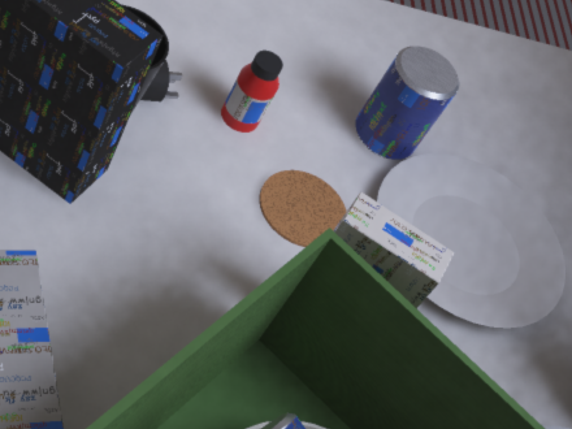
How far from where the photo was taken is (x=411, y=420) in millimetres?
977

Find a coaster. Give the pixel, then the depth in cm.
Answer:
(299, 206), 116.9 cm

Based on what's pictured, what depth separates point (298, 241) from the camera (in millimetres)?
1140

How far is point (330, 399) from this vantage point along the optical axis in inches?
40.57

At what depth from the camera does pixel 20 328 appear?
89.1 centimetres

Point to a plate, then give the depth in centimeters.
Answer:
(484, 238), 124.2 centimeters

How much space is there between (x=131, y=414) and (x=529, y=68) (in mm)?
844

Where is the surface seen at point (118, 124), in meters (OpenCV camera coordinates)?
(-0.151, -0.082, 1.030)

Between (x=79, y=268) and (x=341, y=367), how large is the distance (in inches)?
9.86

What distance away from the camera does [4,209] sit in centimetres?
103.5

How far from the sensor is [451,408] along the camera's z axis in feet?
3.085

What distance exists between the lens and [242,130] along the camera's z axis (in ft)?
3.947

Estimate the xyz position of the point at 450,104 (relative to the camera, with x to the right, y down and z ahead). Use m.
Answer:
(0.194, -0.129, 1.360)

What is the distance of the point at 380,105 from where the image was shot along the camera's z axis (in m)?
1.222
